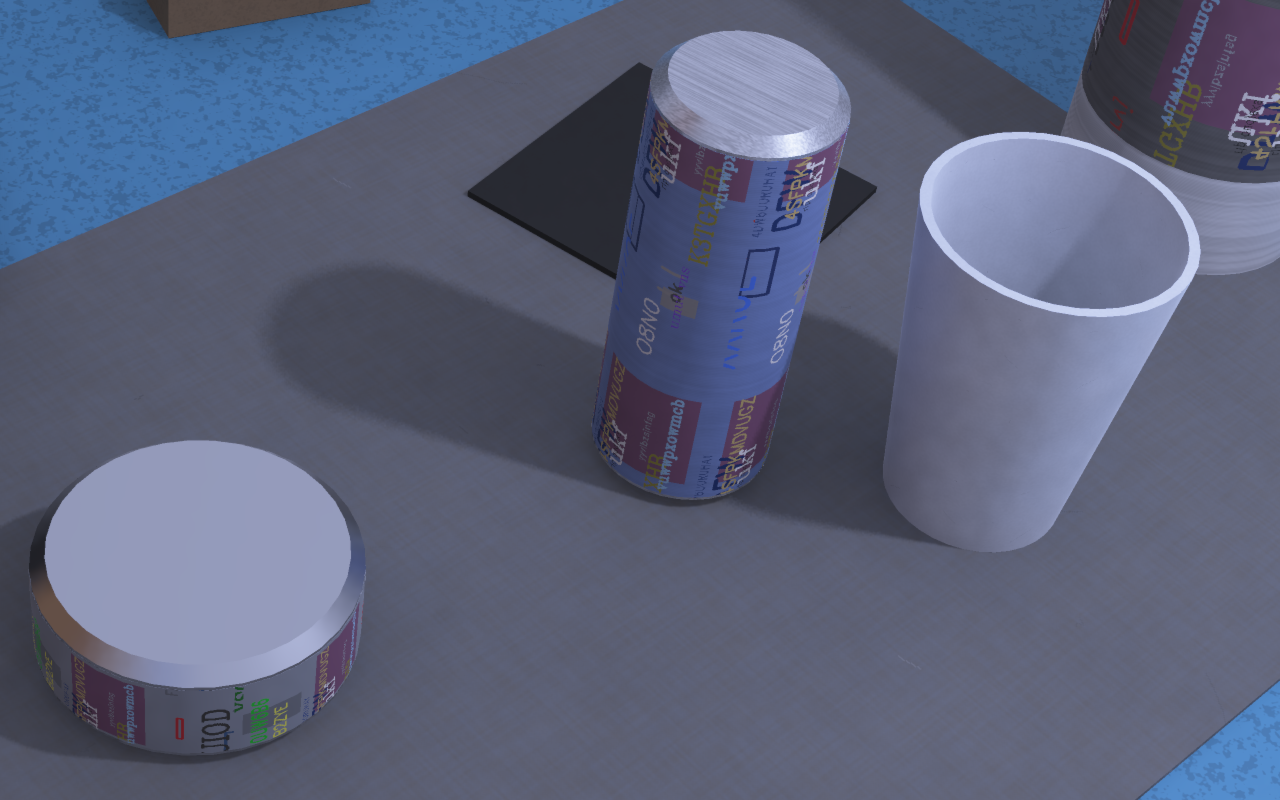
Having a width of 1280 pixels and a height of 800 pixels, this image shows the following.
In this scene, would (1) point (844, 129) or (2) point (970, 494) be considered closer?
(1) point (844, 129)

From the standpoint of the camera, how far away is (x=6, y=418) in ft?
2.21

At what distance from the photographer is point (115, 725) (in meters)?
0.59

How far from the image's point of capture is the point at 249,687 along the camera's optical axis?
1.905 feet

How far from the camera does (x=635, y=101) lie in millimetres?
819

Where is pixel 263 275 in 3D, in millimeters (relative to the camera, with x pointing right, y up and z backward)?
(-117, 39, -732)

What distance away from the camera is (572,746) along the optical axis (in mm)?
617

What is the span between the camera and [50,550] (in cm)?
59.5

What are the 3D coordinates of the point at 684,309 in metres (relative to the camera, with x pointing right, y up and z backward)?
(0.012, 0.024, -0.633)

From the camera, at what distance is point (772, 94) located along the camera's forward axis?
23.95 inches

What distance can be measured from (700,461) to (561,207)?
136mm

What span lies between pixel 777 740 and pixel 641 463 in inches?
3.71

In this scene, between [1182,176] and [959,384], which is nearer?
[959,384]

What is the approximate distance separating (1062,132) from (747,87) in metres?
0.24

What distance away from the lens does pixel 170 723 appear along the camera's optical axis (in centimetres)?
58.5

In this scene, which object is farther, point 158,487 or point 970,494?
point 970,494

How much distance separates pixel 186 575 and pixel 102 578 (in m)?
0.02

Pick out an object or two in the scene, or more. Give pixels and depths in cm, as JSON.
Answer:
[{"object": "can", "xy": [716, 260], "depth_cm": 61.9}]
